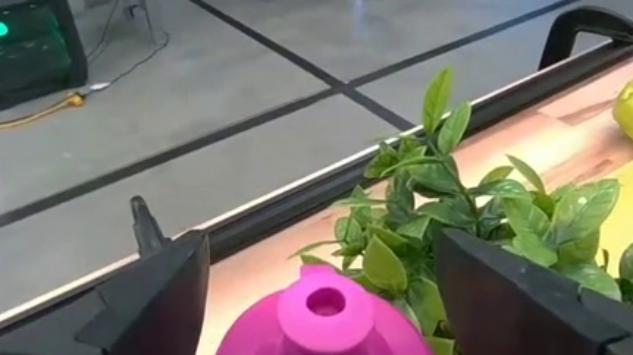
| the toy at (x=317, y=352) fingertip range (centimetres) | 3.6 |
